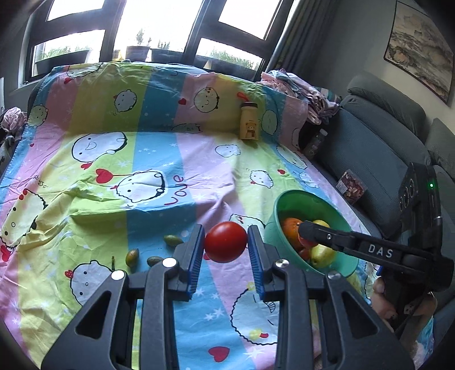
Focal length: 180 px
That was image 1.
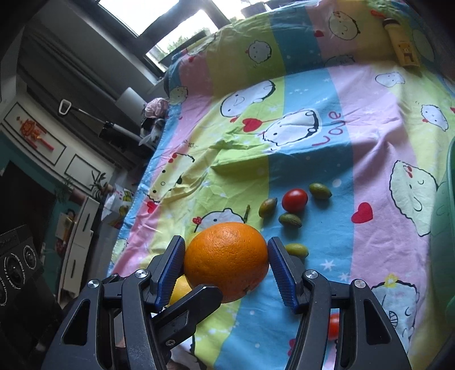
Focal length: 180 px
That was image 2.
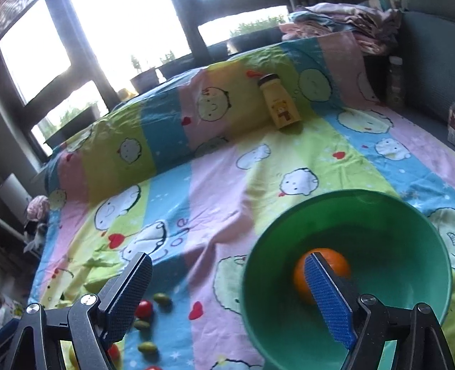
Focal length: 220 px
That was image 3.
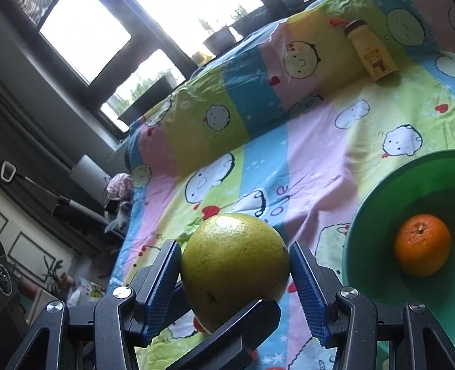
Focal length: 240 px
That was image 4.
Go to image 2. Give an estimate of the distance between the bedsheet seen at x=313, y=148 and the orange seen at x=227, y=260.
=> 7.2 inches
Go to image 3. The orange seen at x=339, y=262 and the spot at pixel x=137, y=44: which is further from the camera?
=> The spot at pixel x=137, y=44
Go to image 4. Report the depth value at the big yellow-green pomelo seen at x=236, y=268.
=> 3.8 inches
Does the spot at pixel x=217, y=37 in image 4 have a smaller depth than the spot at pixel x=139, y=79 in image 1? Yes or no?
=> No
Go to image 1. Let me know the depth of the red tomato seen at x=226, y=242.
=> 4.5 inches
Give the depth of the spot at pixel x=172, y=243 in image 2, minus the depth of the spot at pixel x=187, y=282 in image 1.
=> 1.3 inches
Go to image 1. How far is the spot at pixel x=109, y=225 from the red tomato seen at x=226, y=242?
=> 8.4 inches
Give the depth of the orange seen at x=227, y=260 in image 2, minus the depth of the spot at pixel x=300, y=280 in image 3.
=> -4.0 inches
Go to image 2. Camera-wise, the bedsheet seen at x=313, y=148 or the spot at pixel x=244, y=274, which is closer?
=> The spot at pixel x=244, y=274
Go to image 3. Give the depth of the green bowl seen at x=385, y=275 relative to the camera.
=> 7.6 inches
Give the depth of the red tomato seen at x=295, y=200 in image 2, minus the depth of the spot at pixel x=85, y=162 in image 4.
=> -38.9 inches
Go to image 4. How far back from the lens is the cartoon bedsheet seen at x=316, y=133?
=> 17.4 inches
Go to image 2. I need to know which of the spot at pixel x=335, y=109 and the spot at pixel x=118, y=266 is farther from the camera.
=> The spot at pixel x=118, y=266
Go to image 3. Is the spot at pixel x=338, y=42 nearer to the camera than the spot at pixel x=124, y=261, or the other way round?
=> The spot at pixel x=124, y=261
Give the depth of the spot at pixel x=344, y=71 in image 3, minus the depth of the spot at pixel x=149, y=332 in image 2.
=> 18.7 inches
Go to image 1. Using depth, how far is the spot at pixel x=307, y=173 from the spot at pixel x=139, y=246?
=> 23.7 inches
